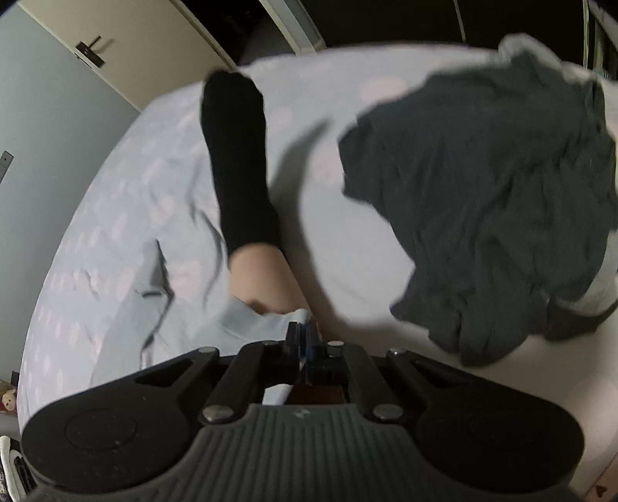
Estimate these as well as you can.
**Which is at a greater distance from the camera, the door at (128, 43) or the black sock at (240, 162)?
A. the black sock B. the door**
B

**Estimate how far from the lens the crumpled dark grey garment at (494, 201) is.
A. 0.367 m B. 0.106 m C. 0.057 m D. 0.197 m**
D

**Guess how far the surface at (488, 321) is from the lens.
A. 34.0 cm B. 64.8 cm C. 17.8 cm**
C

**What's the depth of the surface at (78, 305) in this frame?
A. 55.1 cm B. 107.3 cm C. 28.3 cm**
A

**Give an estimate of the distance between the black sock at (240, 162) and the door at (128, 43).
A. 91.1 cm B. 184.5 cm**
B

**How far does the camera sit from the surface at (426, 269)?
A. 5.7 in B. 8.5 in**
B

